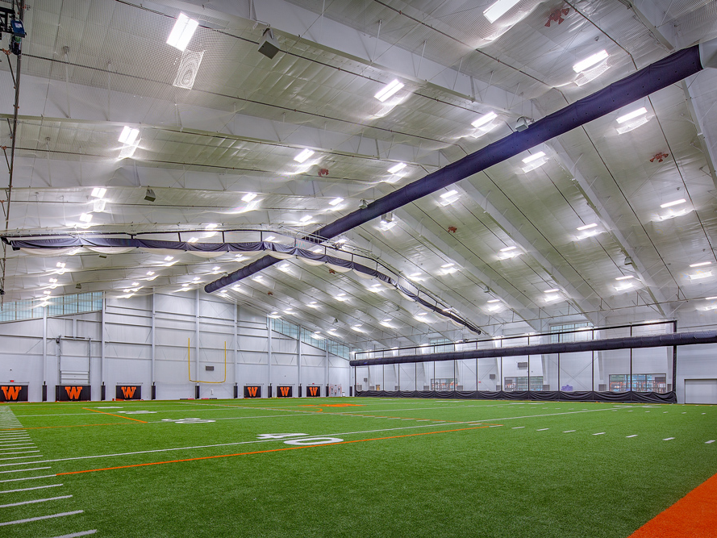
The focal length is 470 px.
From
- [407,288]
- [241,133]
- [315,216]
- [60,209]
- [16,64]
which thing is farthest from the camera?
[407,288]

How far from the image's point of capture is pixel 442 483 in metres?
5.57

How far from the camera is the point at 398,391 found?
5147cm

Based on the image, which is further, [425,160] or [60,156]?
[425,160]

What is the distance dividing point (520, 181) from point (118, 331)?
3533cm

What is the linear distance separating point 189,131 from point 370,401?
26806mm

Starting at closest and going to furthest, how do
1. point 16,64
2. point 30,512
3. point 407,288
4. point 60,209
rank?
point 30,512, point 16,64, point 60,209, point 407,288

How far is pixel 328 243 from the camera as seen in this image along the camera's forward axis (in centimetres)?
2886

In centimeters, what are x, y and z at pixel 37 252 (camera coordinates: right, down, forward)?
(-1335, -67, 1903)

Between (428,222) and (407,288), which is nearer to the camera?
(428,222)

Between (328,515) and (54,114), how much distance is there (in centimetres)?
1135

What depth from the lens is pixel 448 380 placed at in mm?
46601

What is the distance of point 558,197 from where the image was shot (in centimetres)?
2246

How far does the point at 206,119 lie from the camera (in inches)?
516

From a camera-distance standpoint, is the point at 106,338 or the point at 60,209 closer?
the point at 60,209

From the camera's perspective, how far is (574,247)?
2665 centimetres

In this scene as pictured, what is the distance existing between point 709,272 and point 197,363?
132 ft

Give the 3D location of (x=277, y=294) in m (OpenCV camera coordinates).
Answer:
(-7.69, 2.37, 44.32)

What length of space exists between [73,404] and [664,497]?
34135 mm

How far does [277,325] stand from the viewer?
5153 centimetres

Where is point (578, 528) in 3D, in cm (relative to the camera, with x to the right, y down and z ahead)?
(179, 212, 389)

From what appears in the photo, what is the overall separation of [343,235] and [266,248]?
551cm

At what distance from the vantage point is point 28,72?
10545 mm
